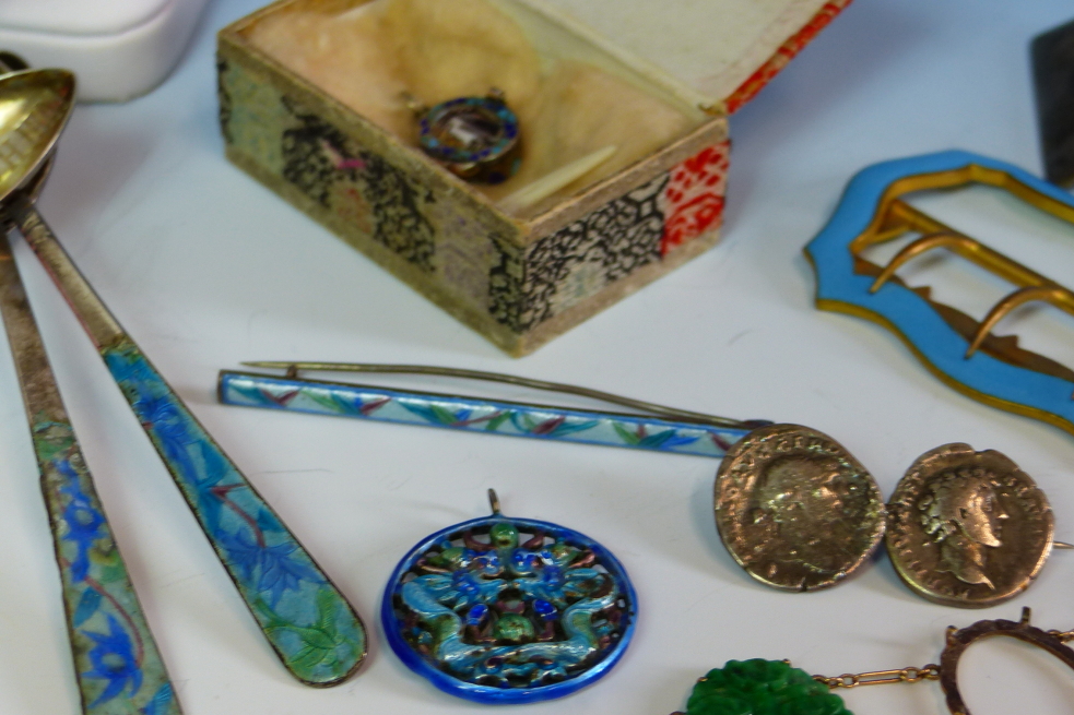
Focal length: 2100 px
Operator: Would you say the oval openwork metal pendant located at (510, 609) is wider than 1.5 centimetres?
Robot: Yes.
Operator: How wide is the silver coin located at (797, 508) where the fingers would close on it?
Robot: Approx. 1.9 centimetres.
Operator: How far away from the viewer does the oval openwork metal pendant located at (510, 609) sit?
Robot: Approx. 21.5 centimetres.
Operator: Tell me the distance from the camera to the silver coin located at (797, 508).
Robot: Approx. 22.6 centimetres.
